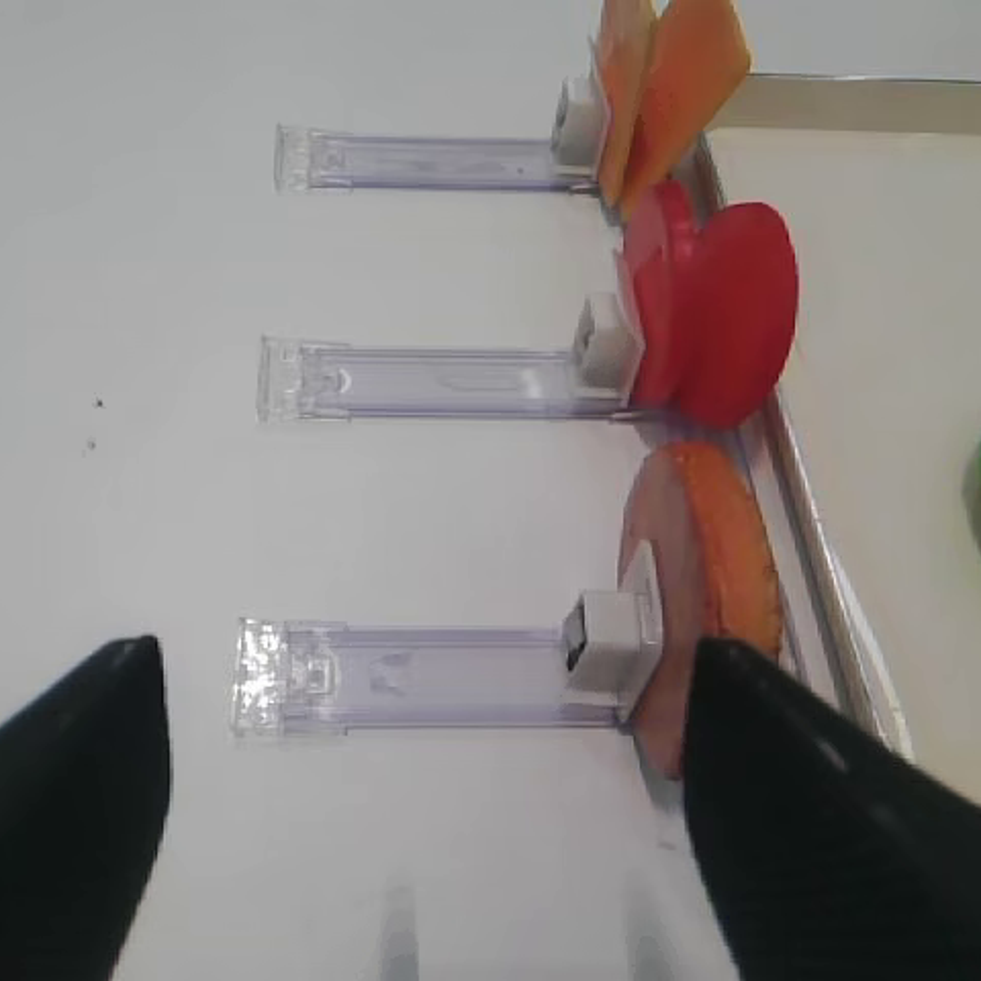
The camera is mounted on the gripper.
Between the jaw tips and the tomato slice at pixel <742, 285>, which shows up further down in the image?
the jaw tips
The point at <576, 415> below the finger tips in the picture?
no
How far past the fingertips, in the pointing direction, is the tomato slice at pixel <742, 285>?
0.241 metres
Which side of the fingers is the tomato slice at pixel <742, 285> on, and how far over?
right 0.113 metres
